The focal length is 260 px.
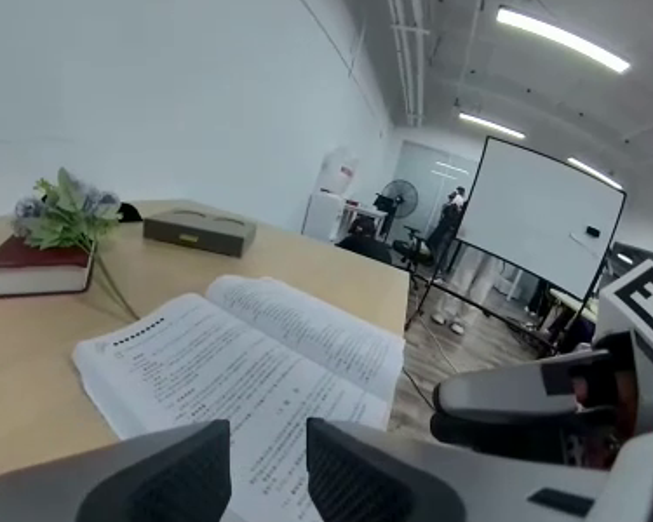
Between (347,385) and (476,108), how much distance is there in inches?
249.52

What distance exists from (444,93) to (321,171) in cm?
416.0

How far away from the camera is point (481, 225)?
2147mm

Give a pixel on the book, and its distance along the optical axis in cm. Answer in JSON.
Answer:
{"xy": [242, 366], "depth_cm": 22.2}

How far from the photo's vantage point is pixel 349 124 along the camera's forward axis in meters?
3.02

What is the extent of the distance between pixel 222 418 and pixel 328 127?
2699 mm

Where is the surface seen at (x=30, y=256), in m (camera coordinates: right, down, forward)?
(-0.386, -0.020, 0.214)

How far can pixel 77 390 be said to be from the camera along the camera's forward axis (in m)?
0.14

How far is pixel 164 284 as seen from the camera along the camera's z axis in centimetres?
34.7

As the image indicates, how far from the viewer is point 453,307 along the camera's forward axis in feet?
9.59

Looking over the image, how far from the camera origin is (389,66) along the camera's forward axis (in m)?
3.95

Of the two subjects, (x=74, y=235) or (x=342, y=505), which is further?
(x=74, y=235)

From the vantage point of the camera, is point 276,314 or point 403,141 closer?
point 276,314

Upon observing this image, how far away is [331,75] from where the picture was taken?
2.21 meters

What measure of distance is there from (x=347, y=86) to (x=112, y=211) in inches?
114.58

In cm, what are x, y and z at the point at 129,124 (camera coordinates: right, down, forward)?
(-66.9, -52.1, 73.1)

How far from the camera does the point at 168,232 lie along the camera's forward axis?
509mm

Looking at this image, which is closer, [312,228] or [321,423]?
[321,423]
